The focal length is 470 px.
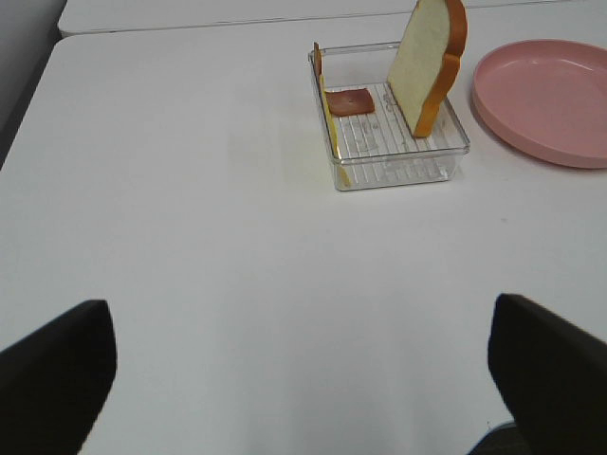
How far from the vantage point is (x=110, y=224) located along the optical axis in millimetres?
449

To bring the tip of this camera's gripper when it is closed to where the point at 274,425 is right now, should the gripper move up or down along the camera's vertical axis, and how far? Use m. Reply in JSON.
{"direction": "down", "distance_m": 0.122}

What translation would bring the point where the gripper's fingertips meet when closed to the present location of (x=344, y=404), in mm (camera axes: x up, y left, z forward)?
(-111, -31, 218)

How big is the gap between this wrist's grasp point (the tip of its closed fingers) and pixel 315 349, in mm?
258

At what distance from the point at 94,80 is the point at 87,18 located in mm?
162

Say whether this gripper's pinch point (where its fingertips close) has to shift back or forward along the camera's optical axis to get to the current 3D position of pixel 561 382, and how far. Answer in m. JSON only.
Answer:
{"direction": "back", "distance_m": 0.028}

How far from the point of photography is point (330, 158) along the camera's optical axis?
0.46 metres

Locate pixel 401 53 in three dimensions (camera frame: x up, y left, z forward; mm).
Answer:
(177, -115, 542)

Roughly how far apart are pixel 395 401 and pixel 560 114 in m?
0.39

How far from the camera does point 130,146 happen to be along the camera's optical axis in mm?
519

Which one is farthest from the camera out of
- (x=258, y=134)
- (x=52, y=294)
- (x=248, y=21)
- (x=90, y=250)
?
(x=248, y=21)

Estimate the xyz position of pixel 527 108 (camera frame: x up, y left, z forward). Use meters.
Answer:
(0.114, -0.262, 0.547)

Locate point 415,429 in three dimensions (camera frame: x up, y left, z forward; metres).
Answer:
(-0.155, -0.079, 0.327)

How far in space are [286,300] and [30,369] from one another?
0.32 m

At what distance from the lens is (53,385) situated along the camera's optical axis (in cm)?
9.3

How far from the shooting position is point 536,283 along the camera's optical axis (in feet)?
1.32

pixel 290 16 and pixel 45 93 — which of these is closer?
pixel 45 93

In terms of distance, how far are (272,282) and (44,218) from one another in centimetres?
23.5

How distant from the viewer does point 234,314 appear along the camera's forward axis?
387mm

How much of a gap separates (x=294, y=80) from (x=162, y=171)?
211mm

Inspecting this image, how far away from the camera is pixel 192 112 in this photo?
0.56 meters

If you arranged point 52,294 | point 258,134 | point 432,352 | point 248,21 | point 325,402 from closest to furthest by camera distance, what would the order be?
point 325,402, point 432,352, point 52,294, point 258,134, point 248,21

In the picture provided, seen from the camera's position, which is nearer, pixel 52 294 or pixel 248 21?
pixel 52 294

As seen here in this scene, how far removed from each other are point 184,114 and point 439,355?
0.38m

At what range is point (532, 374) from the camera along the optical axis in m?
0.10

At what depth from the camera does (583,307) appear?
0.39 m
